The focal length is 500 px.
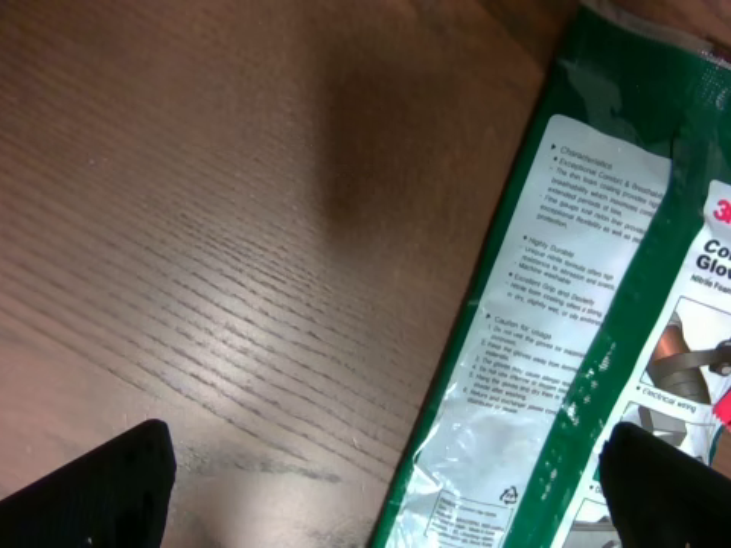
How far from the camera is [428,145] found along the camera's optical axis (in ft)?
0.621

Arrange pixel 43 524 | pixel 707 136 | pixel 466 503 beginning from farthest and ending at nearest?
pixel 466 503
pixel 707 136
pixel 43 524

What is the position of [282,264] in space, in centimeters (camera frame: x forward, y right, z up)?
(19.8, -3.3, 0.4)

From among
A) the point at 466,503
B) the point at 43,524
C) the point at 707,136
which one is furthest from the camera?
the point at 466,503

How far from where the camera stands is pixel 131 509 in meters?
0.084

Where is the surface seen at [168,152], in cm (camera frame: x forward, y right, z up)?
(18.9, -7.4, 4.6)

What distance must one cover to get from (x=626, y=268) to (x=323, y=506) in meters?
0.164

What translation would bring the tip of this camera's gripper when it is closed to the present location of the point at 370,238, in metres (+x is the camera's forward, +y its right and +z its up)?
(0.101, -0.001, 0.048)

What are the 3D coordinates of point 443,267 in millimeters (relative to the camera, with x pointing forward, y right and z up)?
(199, 32, 3)

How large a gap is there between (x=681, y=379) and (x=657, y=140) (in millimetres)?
97

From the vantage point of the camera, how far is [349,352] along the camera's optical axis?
0.676 ft

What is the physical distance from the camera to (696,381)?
0.196 metres

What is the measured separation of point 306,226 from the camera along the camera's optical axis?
195 mm

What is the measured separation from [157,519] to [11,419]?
0.161m

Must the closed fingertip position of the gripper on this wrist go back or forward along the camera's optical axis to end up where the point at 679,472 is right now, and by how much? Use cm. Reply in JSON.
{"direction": "back", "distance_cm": 2.6}

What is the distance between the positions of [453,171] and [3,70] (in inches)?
6.62

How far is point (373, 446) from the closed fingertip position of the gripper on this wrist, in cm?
12.7

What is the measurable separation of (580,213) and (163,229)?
160mm

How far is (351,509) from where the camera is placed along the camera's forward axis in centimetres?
22.2

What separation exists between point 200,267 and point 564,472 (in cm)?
17.3

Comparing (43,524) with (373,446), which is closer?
(43,524)

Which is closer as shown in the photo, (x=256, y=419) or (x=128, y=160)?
(x=128, y=160)

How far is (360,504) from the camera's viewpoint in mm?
221

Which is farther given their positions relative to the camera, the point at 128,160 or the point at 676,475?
the point at 128,160

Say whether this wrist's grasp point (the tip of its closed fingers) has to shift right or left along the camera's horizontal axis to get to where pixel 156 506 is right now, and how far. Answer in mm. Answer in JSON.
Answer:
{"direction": "left", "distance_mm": 41}

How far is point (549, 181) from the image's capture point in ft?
0.600

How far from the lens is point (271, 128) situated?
0.615 ft
